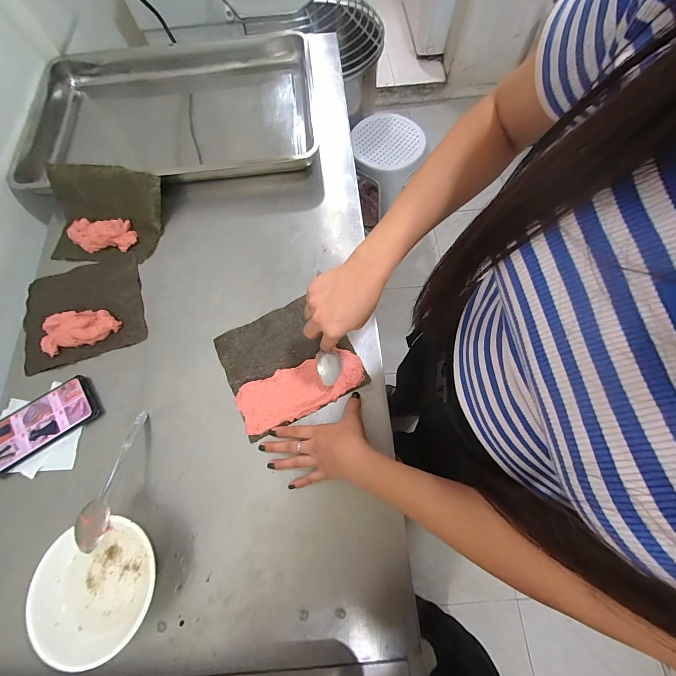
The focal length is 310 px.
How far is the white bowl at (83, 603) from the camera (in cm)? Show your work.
Edge pixels: (72, 526), (72, 673)
Actual span across the line of sight: about 18.0 cm
Span in the image = 673 - 526 = 147 px
Depth = focal length * actual span / span in the image = 310 * 18.0 / 147 = 38.0 cm
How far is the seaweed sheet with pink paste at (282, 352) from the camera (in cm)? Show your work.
Edge pixels: (214, 340), (370, 379)
Actual span across the line of sight: about 25.3 cm
Span in the image = sqrt((370 - 214)^2 + (379 - 340)^2) = 161 px
Depth = focal length * actual span / span in the image = 310 * 25.3 / 161 = 48.7 cm
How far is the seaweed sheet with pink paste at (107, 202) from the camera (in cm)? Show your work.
Edge pixels: (50, 184), (161, 184)
Actual span across the line of sight: about 20.5 cm
Span in the image = 161 - 50 = 111 px
Depth = focal length * actual span / span in the image = 310 * 20.5 / 111 = 57.3 cm
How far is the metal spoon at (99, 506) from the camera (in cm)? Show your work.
Edge pixels: (149, 425), (77, 547)
Actual span across the line of sight: about 19.2 cm
Span in the image = sqrt((149 - 77)^2 + (547 - 425)^2) = 142 px
Depth = focal length * actual span / span in the image = 310 * 19.2 / 142 = 41.9 cm
